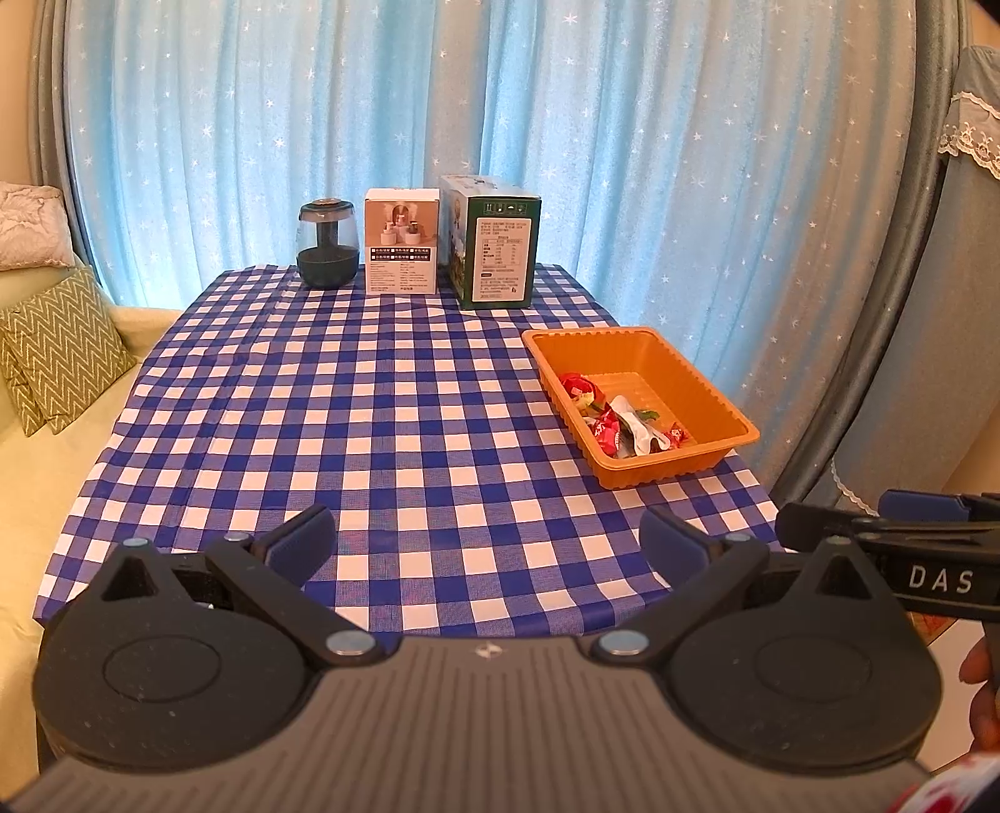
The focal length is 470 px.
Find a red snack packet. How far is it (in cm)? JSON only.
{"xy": [605, 427], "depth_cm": 48.8}
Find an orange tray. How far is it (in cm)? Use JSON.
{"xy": [633, 363], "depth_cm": 67.8}
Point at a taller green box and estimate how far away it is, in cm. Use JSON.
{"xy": [487, 235], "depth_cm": 74.5}
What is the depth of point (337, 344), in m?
0.683
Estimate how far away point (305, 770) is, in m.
0.035
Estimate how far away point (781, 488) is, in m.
1.381
